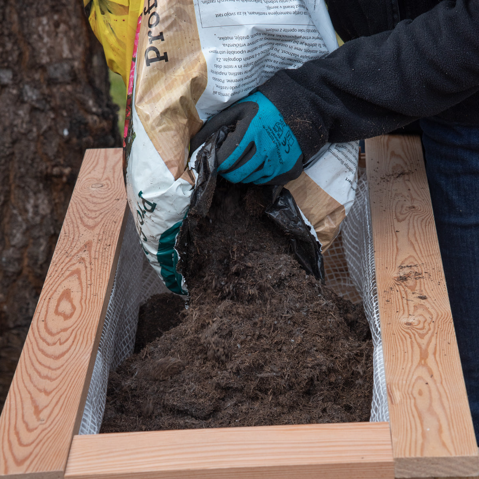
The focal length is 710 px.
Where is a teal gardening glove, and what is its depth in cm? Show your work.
Position in the image: (254, 143)
Edges: (212, 117), (300, 173)
Span in pixels = √((300 - 212)² + (173 - 117)²) = 104 px
Real span ≈ 13.0 cm
Depth = focal length · real span / span in pixels = 710 · 13.0 / 104 = 88.8 cm
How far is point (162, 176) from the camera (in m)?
0.869
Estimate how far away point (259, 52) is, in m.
0.897
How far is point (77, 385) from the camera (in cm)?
78.8
